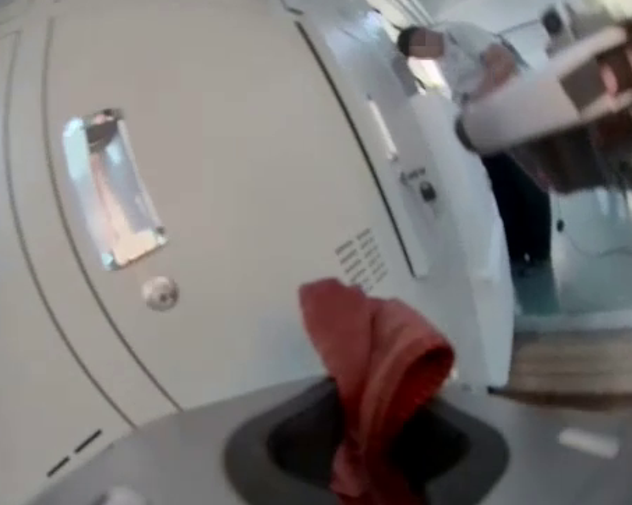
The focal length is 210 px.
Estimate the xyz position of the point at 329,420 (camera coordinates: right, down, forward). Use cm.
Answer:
(0.3, 7.3, 7.6)

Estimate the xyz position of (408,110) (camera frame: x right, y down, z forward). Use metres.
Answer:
(0.183, -0.313, 0.382)

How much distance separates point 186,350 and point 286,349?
7.3cm

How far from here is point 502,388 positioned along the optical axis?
21.47 inches

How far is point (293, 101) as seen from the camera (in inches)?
7.95

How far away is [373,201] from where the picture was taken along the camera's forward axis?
0.26m

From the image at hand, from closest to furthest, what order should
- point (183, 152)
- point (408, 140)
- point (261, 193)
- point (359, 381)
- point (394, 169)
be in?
point (359, 381) → point (183, 152) → point (261, 193) → point (394, 169) → point (408, 140)

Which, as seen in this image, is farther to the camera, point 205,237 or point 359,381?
point 205,237

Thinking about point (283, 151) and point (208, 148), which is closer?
point (208, 148)

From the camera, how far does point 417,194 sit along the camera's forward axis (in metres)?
0.30

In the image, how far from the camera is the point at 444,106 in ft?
1.41

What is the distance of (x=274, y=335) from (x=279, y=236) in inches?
3.05

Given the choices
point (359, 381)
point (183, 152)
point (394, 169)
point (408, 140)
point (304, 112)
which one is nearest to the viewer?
point (359, 381)

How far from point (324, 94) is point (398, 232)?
0.21 meters

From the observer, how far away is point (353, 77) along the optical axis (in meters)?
0.25

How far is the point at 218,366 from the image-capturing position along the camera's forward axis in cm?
12.7

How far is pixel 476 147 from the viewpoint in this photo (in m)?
0.08

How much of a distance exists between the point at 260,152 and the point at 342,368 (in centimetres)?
17.2

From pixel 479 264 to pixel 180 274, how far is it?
653mm

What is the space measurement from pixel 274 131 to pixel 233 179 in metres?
0.07

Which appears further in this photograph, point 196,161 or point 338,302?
point 196,161

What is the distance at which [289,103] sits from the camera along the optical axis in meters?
0.20

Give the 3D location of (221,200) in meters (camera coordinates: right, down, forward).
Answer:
(-0.068, -0.038, 0.149)
